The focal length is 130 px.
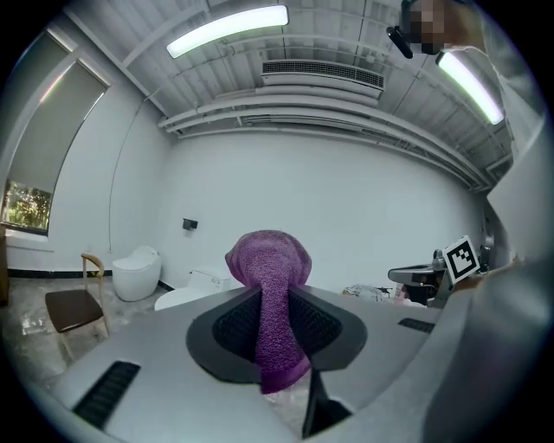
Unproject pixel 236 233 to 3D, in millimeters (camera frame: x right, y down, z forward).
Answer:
(-424, 127, 1432)

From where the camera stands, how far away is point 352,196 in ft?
4.27

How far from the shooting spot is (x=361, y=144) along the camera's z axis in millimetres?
1385

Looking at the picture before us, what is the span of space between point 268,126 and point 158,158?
1.89m

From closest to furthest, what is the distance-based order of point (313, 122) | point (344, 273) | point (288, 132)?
point (344, 273) < point (313, 122) < point (288, 132)

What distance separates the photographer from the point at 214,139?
1.72 m

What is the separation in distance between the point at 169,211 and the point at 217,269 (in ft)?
4.09

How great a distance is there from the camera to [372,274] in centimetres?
115.7

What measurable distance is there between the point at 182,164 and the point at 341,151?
91.13 inches

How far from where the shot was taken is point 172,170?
1735mm

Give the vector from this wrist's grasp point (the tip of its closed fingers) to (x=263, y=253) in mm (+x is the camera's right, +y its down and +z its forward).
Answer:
(-18, -26, 3)

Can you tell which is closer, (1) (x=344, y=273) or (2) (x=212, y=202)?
(1) (x=344, y=273)

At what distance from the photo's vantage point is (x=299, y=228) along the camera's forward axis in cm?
134.0

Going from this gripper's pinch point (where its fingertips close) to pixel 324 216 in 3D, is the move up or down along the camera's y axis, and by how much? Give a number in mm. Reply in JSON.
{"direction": "up", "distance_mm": 108}

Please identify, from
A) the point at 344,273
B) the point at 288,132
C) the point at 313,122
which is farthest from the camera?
the point at 288,132

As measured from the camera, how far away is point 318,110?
1.15 m

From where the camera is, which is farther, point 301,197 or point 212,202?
point 212,202

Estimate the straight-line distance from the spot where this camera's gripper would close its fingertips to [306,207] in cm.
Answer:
131.1

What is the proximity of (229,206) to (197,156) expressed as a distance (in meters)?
1.06

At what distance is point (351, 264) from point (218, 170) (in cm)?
196.2

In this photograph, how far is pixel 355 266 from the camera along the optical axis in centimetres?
119.9

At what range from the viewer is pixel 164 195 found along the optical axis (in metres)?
1.68

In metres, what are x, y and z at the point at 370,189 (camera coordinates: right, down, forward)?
(1.097, -0.379, 1.285)

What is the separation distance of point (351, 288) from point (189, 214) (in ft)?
6.91

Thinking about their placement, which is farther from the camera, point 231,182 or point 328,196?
point 231,182

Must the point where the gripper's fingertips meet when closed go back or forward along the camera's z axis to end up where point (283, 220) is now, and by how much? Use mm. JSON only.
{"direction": "forward", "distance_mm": 1267}

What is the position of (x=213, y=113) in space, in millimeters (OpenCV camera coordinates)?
(-848, -1505, 1407)
